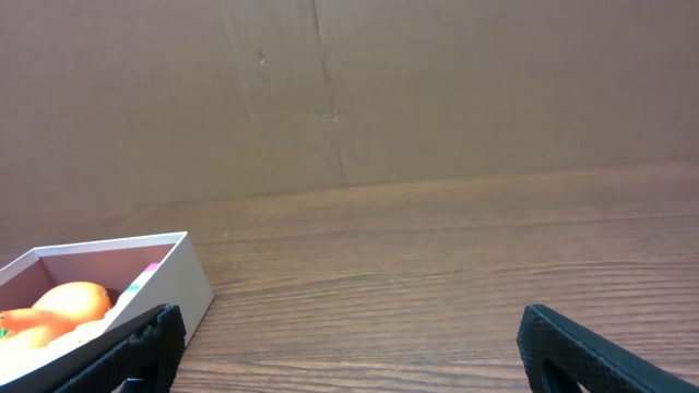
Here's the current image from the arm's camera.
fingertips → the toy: 38.6 cm.
